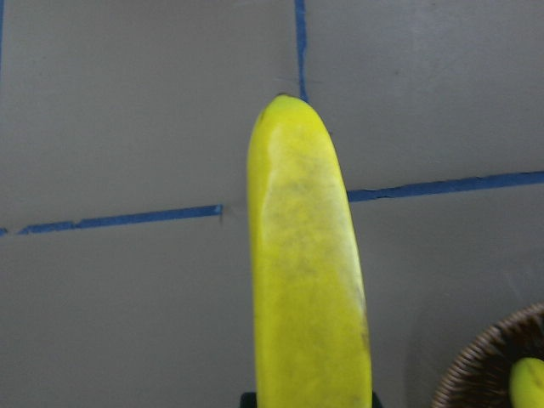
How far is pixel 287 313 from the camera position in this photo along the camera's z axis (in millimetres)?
114

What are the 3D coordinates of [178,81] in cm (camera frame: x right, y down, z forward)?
(-9.8, -12.6, 40.8)

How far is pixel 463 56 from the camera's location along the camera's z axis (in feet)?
1.047

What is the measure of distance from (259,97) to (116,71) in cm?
17.8

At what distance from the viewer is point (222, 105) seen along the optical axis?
388mm

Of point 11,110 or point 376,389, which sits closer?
point 376,389

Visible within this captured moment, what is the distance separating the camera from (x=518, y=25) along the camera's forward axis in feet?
1.013

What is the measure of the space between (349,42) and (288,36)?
59mm

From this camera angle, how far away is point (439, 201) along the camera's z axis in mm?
312

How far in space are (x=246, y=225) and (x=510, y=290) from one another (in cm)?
21.8

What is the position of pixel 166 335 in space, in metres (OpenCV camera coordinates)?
(-0.103, 0.127, 0.377)

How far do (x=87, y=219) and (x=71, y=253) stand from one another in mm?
41

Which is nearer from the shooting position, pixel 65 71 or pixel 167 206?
pixel 167 206

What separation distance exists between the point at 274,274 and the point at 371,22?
1.000 feet

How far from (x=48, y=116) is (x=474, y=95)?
1.478 feet

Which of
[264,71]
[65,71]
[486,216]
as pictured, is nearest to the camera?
[486,216]

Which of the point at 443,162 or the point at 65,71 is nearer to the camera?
the point at 443,162

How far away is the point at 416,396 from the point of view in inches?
11.82

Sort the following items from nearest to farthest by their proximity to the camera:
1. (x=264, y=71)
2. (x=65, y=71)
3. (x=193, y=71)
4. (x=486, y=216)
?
(x=486, y=216)
(x=264, y=71)
(x=193, y=71)
(x=65, y=71)

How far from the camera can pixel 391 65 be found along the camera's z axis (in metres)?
0.337

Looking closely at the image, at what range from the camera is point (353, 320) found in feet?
0.373

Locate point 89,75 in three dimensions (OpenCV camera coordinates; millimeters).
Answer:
(-210, -146, 449)

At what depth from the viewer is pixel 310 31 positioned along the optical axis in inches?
14.41
